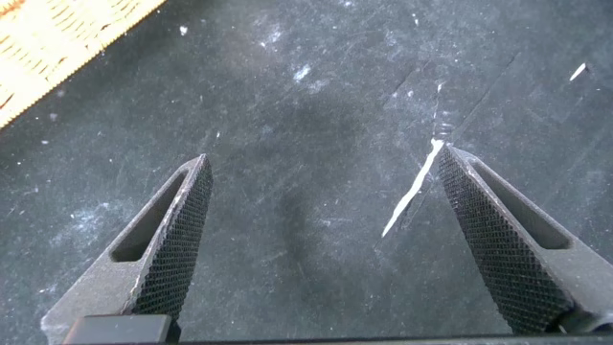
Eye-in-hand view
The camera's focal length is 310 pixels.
Input: Depth to the surface at (141, 73), please. I need it in millimetres.
Output: ~210 mm
Input: depth of the surface at (390, 95)
I need it in millimetres.
Output: ~229 mm
Input: Any idea how far the surface at (371, 202) is from the surface at (546, 172) (millimetres)?
Output: ~143 mm
Input: The surface at (276, 28) — depth (millimetres)?
Output: ~228 mm
Input: Can you tell how far the surface at (552, 202) is from the camera (millimetres)?
Output: ~231 mm
